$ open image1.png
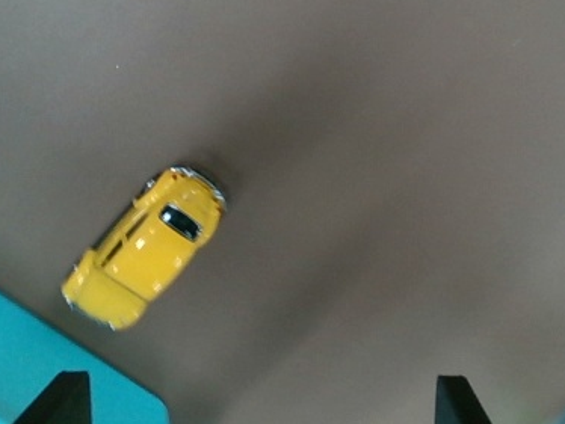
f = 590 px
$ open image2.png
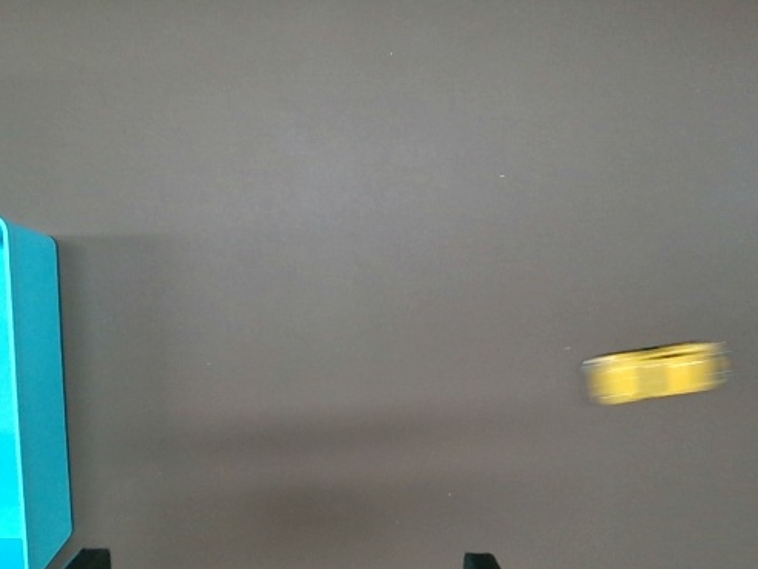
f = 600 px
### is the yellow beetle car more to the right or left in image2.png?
right

